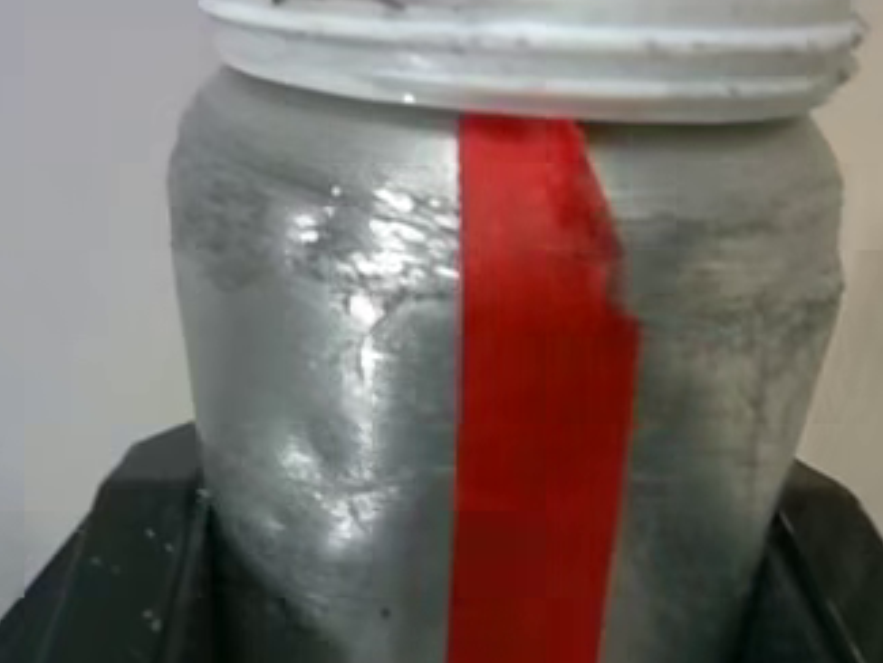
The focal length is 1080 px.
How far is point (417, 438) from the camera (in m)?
0.061
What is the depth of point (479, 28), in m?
0.058
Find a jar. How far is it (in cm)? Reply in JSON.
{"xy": [512, 466], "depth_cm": 6.0}
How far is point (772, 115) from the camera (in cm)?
6.3
